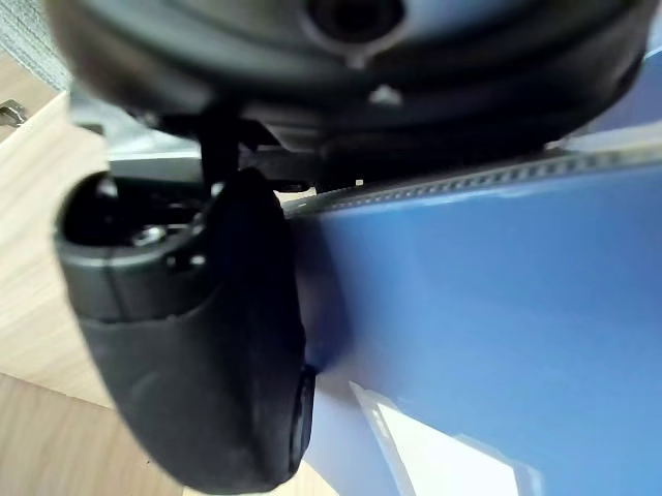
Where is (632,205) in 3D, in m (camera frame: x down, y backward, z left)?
(-0.005, -0.034, -0.032)

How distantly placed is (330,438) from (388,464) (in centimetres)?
2.9

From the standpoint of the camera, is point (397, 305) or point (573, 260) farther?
point (397, 305)

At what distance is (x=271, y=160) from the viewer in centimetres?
6.9

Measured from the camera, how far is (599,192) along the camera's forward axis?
0.116 ft

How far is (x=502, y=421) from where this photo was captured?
2.36 inches

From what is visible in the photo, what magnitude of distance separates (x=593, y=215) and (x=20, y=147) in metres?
0.268

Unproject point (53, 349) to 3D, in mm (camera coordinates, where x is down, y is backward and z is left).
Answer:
(93, -298, 274)

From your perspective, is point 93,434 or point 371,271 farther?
point 93,434

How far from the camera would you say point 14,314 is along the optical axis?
0.270 meters

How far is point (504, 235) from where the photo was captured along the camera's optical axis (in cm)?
4.4

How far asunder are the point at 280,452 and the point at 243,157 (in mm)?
67

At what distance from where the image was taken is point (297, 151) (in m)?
0.065

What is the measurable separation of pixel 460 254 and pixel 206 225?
40 millimetres

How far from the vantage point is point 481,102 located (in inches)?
1.86

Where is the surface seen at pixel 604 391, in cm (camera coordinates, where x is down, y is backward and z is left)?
(2.0, -4.5, -3.9)

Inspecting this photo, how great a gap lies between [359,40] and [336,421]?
0.361 ft

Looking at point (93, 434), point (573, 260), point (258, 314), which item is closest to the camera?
point (573, 260)

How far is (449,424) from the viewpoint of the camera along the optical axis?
7.0 cm

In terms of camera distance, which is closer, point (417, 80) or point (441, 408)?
point (417, 80)

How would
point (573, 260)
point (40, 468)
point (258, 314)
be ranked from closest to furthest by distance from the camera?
point (573, 260) → point (258, 314) → point (40, 468)

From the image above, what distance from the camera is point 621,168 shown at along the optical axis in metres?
0.033
